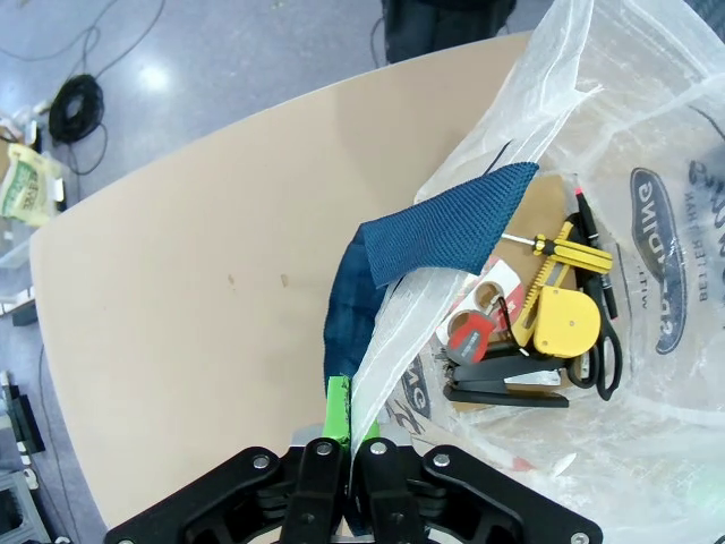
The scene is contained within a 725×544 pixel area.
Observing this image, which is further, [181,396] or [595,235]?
[181,396]

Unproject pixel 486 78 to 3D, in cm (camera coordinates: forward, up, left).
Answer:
(39.3, 21.8, -14.3)

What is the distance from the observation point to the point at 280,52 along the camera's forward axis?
142.3cm

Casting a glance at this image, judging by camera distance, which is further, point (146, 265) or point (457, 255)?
point (146, 265)

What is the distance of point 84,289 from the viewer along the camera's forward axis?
0.445 m

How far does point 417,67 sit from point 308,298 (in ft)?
0.907

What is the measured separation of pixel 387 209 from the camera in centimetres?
40.6

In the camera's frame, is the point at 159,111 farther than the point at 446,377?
Yes

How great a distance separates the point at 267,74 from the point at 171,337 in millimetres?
1323

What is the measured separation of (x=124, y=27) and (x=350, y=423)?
225.8 centimetres

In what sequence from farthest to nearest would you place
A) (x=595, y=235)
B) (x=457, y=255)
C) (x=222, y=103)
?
1. (x=222, y=103)
2. (x=595, y=235)
3. (x=457, y=255)

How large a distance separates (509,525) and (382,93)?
42.2 cm

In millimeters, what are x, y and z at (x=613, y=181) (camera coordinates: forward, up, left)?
(302, 86, -226)

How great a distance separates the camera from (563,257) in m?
0.316

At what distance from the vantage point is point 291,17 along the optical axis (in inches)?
56.09

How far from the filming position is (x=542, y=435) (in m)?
0.321

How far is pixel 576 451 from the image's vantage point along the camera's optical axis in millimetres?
305

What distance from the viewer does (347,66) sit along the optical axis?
1.385 m

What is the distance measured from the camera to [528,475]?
30.5 cm

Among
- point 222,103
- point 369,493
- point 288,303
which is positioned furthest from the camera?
point 222,103

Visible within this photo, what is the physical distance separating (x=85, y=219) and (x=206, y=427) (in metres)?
0.307

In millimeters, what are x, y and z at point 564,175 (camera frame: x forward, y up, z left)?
(350, 101, -202)

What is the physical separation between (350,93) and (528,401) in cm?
35.6
